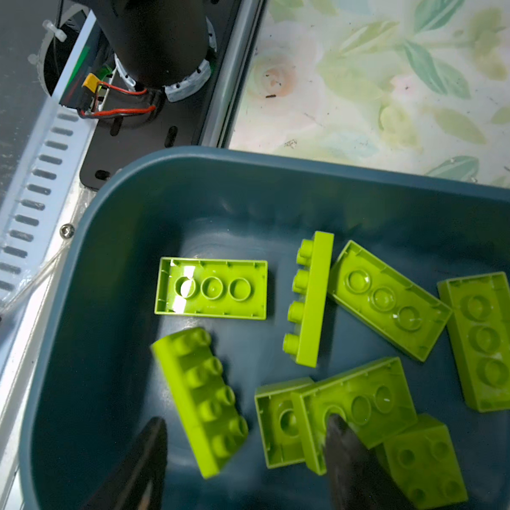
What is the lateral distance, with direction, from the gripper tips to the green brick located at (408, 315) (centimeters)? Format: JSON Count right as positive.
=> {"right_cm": 9.4}
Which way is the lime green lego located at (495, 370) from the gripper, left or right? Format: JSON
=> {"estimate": "right"}
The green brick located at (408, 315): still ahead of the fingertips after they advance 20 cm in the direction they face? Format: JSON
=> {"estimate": false}
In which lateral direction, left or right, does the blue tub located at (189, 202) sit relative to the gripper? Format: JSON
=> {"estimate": "left"}
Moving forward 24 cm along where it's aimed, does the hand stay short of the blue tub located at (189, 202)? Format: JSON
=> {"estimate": false}
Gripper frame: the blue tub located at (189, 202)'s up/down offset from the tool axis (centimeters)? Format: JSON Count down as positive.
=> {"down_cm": -4.4}
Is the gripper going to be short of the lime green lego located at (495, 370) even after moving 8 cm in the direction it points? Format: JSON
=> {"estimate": false}
